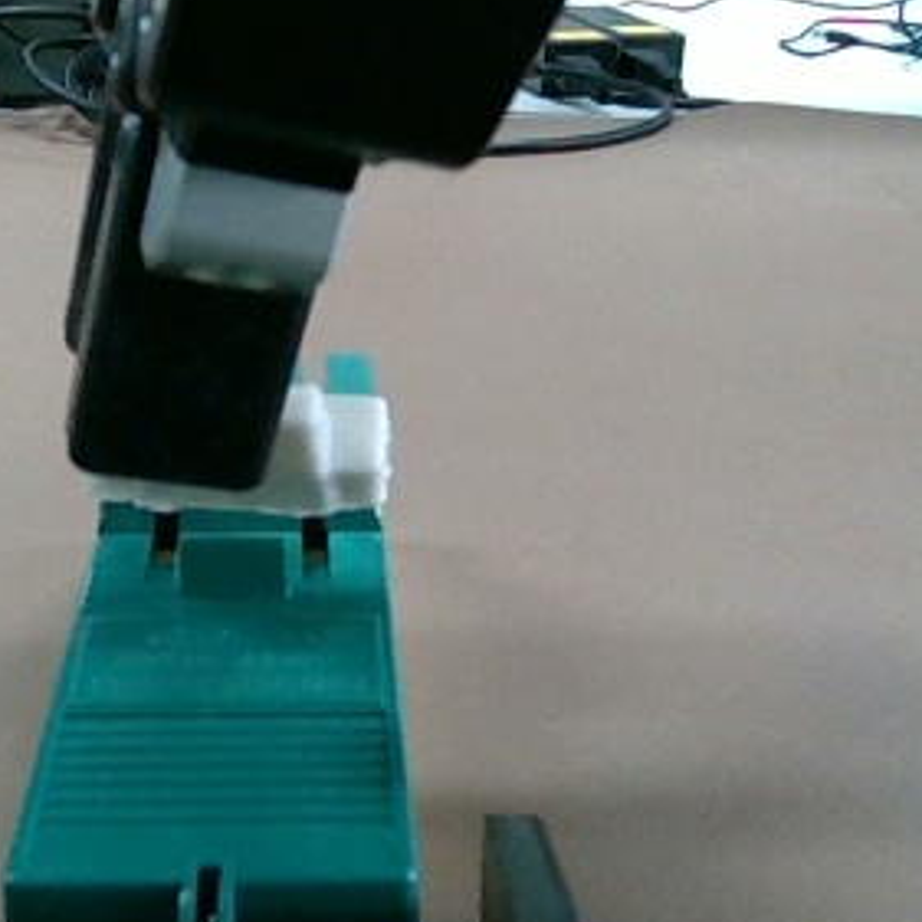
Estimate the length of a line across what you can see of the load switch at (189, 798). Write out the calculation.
True span ≈ 4.3 cm
Endpoints: (24, 798), (411, 798)
Apparent span = 411 - 24 = 387 px
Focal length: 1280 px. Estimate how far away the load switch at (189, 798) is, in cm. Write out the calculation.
Distance from the camera = focal length · true span / apparent span = 1280 · 4.3 / 387 = 14.2 cm
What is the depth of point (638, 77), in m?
0.687
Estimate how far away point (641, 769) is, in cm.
18.9
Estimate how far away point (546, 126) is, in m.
0.592
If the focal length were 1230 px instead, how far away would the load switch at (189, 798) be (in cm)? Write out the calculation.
Distance from the camera = focal length · true span / apparent span = 1230 · 4.3 / 387 = 13.7 cm
